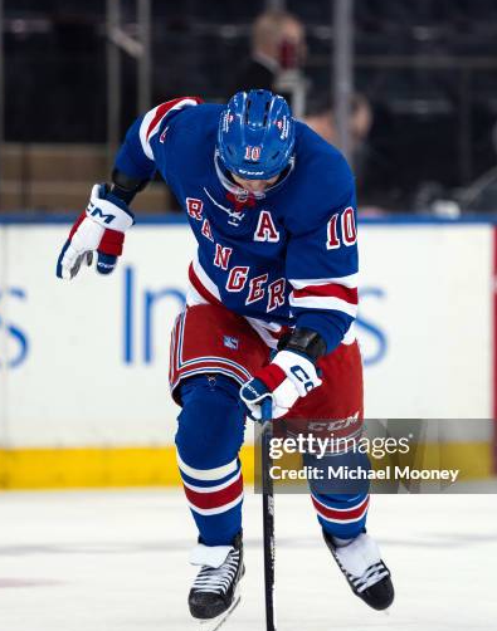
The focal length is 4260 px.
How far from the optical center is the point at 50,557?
13.8 metres

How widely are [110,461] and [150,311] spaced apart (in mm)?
686

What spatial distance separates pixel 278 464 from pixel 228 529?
32 cm

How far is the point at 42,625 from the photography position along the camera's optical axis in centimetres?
1077

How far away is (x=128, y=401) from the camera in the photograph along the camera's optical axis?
18.5 meters

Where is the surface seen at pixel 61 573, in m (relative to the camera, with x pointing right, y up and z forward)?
(-0.57, -0.79, 12.97)

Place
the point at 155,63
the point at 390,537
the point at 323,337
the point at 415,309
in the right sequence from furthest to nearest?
the point at 155,63, the point at 415,309, the point at 390,537, the point at 323,337

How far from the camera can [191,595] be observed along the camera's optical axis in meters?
10.4

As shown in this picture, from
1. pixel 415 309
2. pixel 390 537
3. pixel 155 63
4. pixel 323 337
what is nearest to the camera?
pixel 323 337

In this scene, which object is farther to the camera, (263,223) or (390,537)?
(390,537)

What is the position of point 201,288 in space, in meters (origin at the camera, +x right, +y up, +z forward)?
(-0.12, 0.07, 10.99)

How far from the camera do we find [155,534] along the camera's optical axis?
49.7ft

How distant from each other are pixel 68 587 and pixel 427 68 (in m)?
13.5

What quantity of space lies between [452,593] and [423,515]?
405 centimetres

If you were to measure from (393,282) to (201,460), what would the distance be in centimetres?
851

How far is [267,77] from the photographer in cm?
2016

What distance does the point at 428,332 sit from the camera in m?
19.0

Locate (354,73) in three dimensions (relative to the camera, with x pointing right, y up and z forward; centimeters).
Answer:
(67, 153, 2688)

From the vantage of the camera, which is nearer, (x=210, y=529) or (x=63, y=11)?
(x=210, y=529)

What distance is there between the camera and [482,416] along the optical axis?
1896 cm

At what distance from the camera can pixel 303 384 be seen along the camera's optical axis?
32.1 feet

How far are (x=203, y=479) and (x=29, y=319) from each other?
25.8 ft
